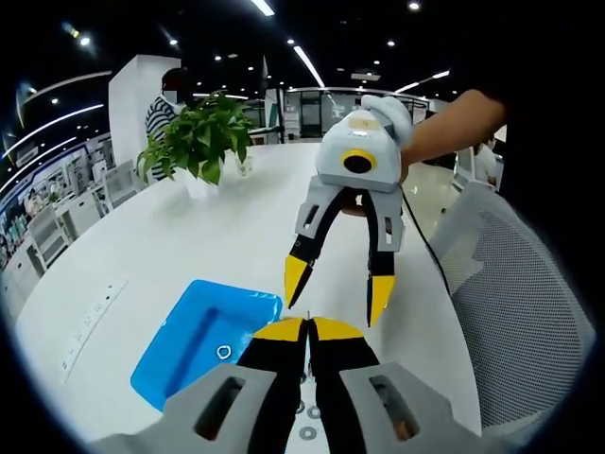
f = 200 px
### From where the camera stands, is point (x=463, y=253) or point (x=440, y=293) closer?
point (x=440, y=293)

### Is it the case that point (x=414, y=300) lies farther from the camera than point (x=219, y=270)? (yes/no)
no

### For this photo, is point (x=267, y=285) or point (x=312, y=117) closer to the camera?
point (x=267, y=285)

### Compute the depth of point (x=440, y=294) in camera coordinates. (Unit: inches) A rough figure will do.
~10 inches

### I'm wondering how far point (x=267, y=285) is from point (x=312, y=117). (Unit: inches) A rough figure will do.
~254 inches

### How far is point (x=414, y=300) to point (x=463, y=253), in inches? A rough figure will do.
~6 inches

